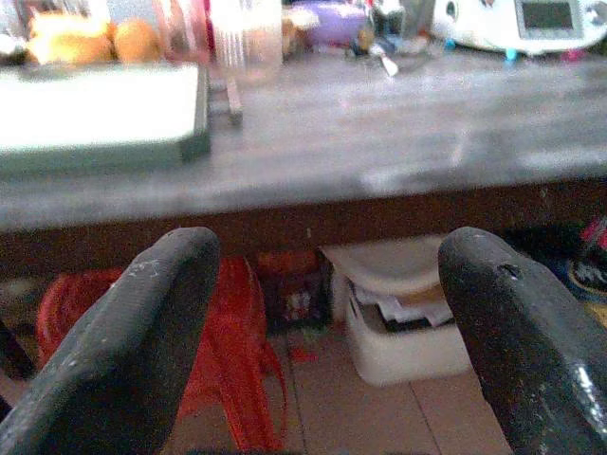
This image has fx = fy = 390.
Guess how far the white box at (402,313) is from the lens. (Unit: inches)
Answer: 31.7 inches
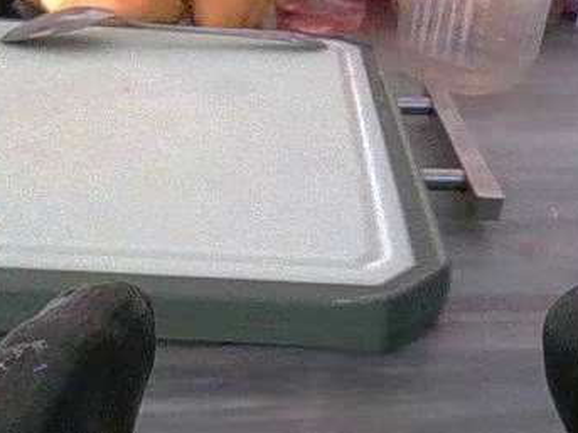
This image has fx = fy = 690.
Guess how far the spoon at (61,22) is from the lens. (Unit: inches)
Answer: 15.6 inches
